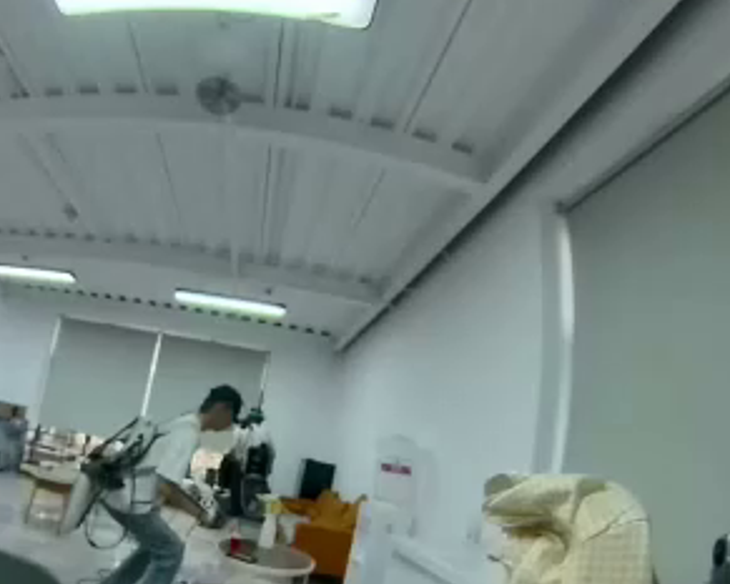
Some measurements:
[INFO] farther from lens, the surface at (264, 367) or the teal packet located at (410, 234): Not in frame
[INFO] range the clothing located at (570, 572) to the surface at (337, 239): 3.36 m
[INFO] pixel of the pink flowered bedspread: Can't see any pink flowered bedspread
